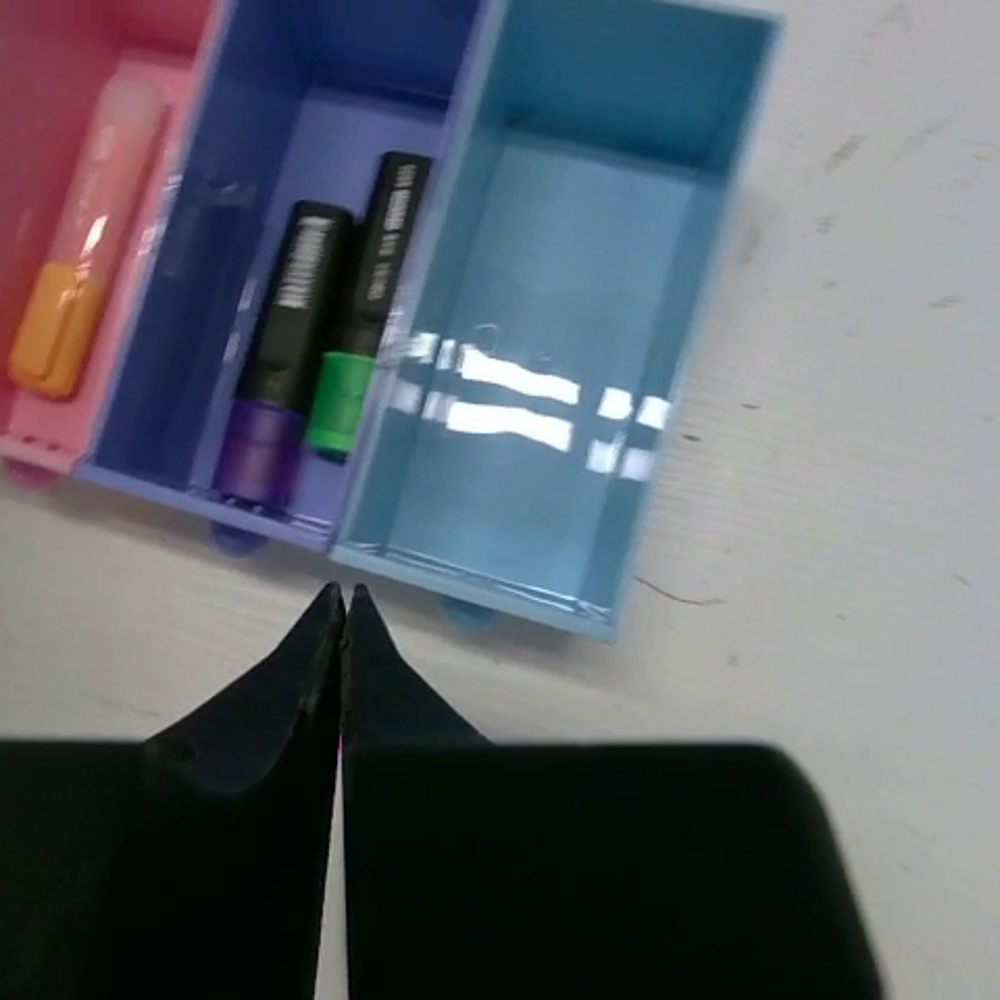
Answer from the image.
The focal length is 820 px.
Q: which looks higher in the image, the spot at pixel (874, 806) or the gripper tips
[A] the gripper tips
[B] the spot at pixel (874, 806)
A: A
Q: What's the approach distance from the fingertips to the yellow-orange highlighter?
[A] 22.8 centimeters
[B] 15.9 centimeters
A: B
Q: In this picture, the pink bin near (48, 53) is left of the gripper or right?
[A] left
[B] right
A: A
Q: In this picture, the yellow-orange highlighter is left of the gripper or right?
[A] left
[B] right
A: A
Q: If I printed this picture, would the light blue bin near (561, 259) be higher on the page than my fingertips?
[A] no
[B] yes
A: B
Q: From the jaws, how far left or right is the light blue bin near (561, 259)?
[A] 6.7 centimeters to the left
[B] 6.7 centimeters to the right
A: B
